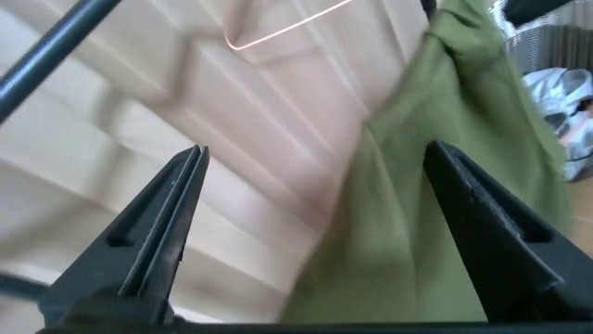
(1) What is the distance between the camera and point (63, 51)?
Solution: 28 centimeters
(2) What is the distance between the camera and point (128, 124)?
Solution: 42 centimeters
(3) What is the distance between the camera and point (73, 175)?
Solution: 44 centimeters
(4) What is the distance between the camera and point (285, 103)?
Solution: 61 centimeters
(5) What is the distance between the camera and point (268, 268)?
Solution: 75 centimeters
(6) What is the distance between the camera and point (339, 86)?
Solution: 69 centimeters
